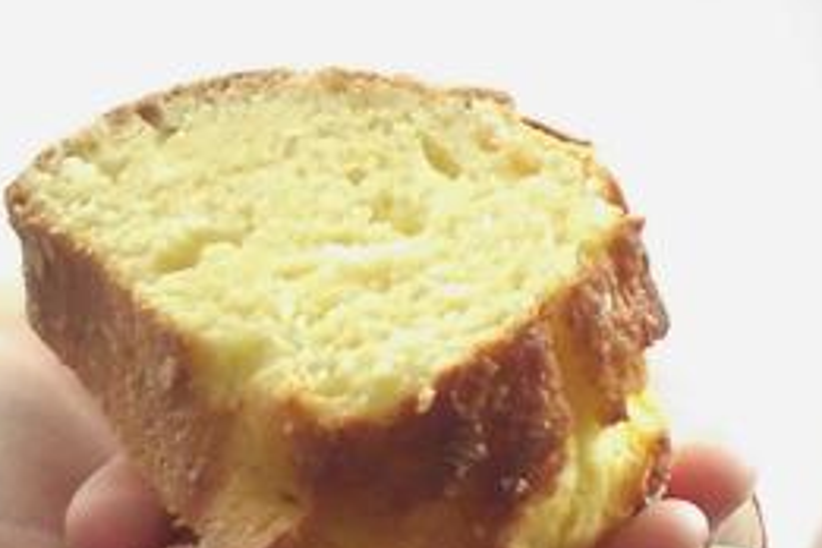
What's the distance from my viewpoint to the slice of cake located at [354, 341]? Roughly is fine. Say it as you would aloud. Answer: Fifty centimetres.
